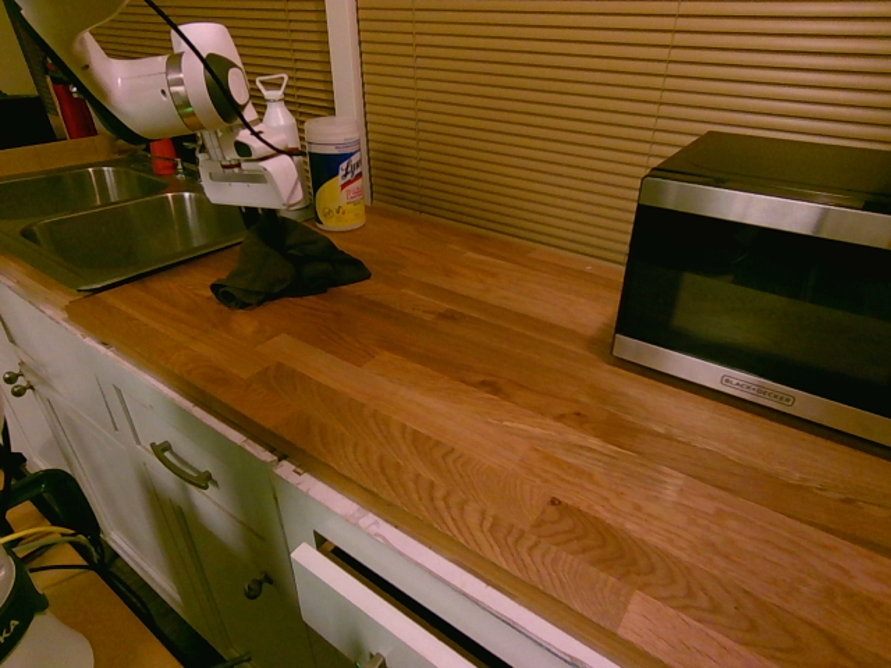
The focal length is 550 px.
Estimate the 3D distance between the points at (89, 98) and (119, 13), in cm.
17.4
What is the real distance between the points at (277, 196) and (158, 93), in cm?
19.6
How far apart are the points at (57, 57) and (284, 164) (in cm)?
28.5
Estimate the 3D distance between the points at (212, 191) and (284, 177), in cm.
17.8
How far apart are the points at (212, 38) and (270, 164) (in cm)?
17.0
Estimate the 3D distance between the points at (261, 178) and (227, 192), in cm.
9.4
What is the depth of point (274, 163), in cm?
79.0
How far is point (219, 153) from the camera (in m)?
0.800
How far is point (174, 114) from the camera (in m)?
0.686
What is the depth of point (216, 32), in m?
0.732
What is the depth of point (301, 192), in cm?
82.5
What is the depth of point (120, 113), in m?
0.675
